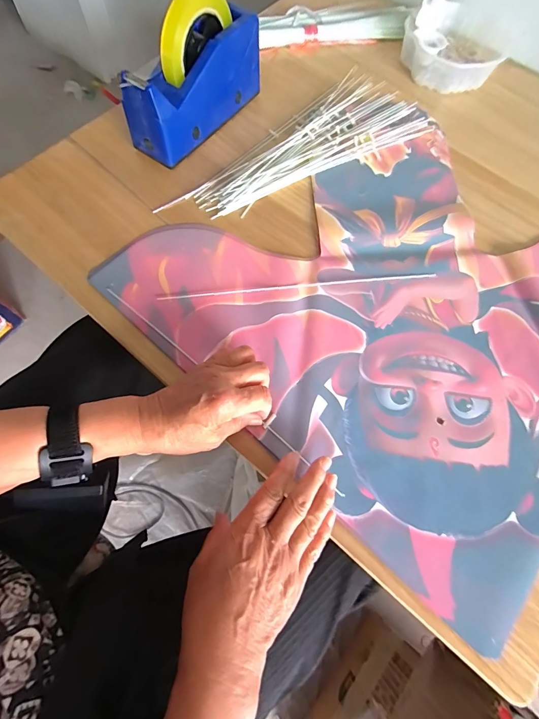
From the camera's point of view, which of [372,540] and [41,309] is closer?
[372,540]

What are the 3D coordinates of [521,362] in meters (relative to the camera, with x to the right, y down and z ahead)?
(0.280, 0.003, 0.389)

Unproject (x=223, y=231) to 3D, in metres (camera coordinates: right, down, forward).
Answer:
(-0.058, -0.158, 0.418)

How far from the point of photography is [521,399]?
1.225 ft

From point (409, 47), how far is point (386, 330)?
0.495 metres

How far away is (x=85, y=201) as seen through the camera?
0.426 m

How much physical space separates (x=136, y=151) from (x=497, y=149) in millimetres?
551

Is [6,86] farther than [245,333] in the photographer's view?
Yes

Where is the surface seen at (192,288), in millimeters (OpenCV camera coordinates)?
(-89, -81, 390)

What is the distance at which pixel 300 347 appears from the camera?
376 millimetres

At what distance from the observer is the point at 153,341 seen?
37.0 centimetres

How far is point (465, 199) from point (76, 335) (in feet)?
1.730

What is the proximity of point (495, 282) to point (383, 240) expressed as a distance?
0.143 metres

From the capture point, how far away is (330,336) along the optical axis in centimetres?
38.2

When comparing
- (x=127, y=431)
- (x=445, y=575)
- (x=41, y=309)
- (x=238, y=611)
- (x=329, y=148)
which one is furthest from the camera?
(x=41, y=309)

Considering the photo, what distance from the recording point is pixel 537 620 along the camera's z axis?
1.023ft

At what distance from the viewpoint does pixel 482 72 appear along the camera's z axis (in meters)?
0.518

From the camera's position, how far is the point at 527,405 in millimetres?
371

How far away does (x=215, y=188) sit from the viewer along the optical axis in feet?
1.434

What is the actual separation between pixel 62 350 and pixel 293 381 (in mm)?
269

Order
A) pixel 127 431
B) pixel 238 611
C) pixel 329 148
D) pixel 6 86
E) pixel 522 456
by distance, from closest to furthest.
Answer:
pixel 238 611, pixel 127 431, pixel 522 456, pixel 329 148, pixel 6 86

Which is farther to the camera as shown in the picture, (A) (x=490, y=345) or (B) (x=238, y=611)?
(A) (x=490, y=345)

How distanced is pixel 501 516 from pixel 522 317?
22.4cm
